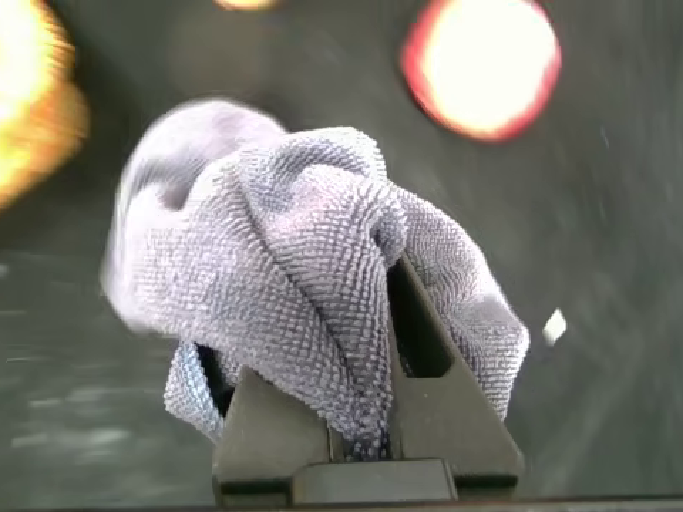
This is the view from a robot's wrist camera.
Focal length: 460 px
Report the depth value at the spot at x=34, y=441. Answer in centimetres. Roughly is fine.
About 19 cm.

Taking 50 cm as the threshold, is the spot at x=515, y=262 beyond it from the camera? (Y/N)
N.

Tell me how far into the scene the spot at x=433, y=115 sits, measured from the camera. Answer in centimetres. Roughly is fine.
About 28 cm.

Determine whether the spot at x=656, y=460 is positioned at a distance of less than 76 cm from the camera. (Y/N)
Y.

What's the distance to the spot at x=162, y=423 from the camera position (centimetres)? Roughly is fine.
About 21 cm.

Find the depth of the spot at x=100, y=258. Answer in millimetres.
About 207 mm.

